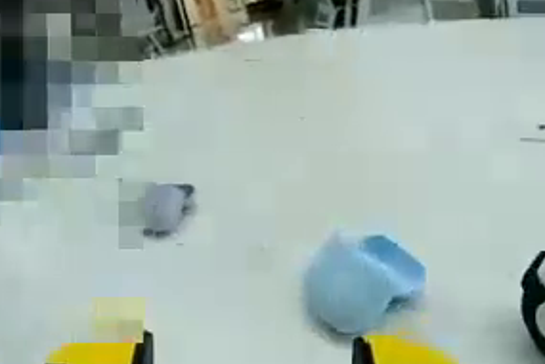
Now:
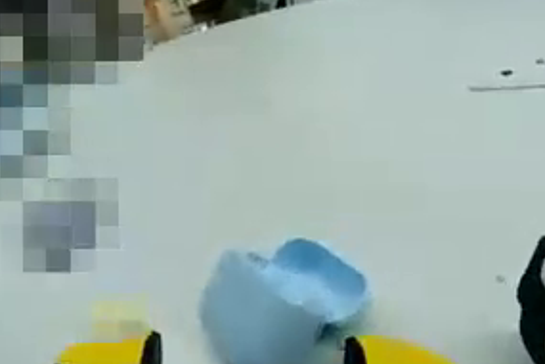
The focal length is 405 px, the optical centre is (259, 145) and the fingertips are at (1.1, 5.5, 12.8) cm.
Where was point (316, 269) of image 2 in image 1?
[390, 258]
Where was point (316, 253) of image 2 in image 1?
[390, 247]
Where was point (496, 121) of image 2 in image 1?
[529, 164]
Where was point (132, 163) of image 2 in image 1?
[207, 155]
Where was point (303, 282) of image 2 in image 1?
[380, 266]
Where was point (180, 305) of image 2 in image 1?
[265, 277]
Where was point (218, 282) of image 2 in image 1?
[320, 256]
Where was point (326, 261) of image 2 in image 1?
[397, 253]
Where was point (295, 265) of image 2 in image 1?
[375, 253]
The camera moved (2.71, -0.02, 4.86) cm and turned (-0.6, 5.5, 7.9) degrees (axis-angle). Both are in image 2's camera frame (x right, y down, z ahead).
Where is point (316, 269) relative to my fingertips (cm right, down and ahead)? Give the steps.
Match in image 1: (390, 258)
Lens distortion: too large to triangulate
Estimated depth ≈ 13.6 cm
Right of the camera ≈ 2.0 cm
Down from the camera ≈ 4.3 cm
From the fingertips = (right, down, depth) − fingertips = (2.0, 4.3, 13.6) − (1.1, 5.5, 12.8) = (0.9, -1.2, 0.8) cm
Would closing now pinch that exact spot? maybe
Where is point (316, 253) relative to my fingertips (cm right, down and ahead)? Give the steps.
Match in image 1: (390, 247)
Lens distortion: too large to triangulate
Estimated depth ≈ 13.8 cm
Right of the camera = (x − centre x) × depth / focal length = (316 − 259) × 13.8 / 405 = 1.9 cm
Down from the camera = (y − centre y) × depth / focal length = (253 − 145) × 13.8 / 405 = 3.7 cm
From the fingertips = (right, down, depth) − fingertips = (1.9, 3.7, 13.8) − (1.1, 5.5, 12.8) = (0.8, -1.8, 1.0) cm
Would closing now pinch that exact spot? maybe
